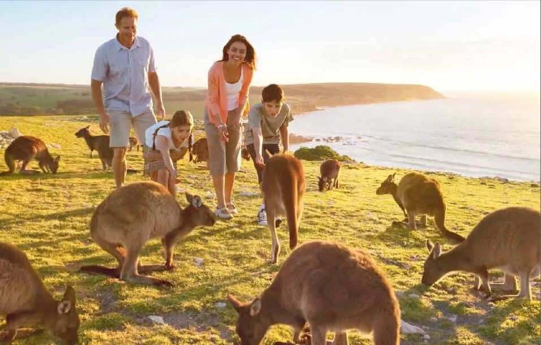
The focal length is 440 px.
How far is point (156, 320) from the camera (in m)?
4.180
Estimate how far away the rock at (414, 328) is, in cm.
448.4
